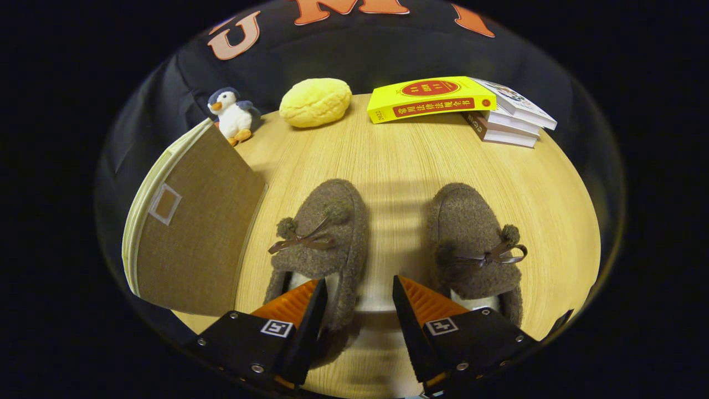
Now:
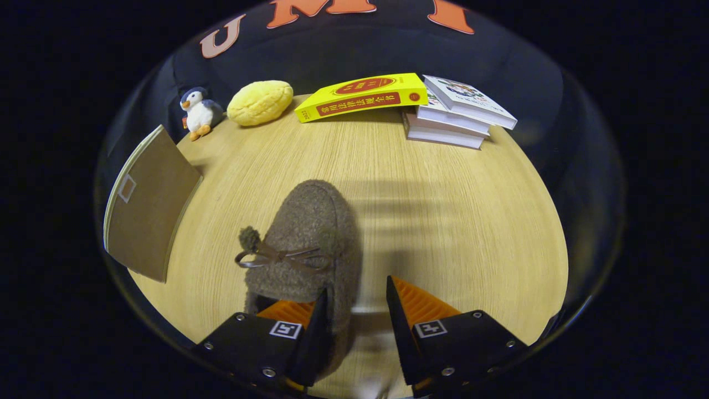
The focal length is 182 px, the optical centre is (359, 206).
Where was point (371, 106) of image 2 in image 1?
[448, 109]
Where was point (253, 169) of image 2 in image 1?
[343, 173]
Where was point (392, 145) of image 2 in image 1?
[475, 147]
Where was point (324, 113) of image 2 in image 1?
[401, 114]
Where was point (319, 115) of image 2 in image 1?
[395, 116]
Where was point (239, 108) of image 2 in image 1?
[299, 106]
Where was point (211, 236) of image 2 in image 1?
hidden
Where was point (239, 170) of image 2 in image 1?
[321, 175]
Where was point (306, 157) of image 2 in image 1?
[403, 159]
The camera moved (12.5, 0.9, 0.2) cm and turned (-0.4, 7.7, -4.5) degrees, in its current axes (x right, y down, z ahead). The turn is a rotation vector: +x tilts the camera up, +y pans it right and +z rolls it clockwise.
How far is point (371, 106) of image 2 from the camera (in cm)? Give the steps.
In image 1: (448, 109)
Lens distortion: too large to triangulate
Depth by eye ≈ 28.1 cm
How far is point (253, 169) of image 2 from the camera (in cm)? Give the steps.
In image 1: (343, 173)
Lens distortion: too large to triangulate
Depth by eye ≈ 27.0 cm
